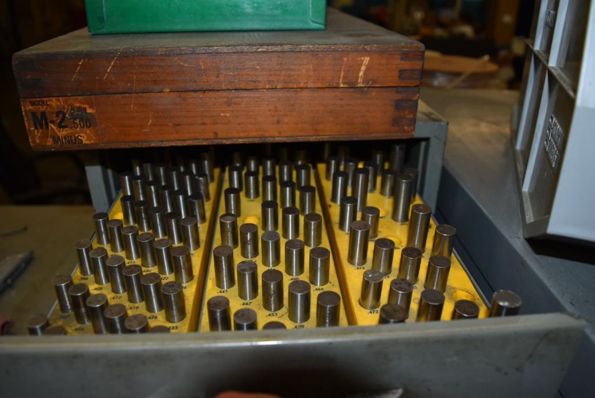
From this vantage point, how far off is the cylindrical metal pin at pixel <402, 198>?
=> Roughly 44cm from the viewpoint.
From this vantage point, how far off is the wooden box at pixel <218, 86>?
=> Roughly 39cm from the viewpoint.
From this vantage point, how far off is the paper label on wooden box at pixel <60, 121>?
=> Roughly 39cm from the viewpoint.
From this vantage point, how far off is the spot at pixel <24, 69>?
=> Roughly 37cm from the viewpoint.
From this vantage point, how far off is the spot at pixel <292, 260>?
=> Roughly 38cm from the viewpoint.
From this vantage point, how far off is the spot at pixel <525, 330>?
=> Roughly 30cm from the viewpoint.
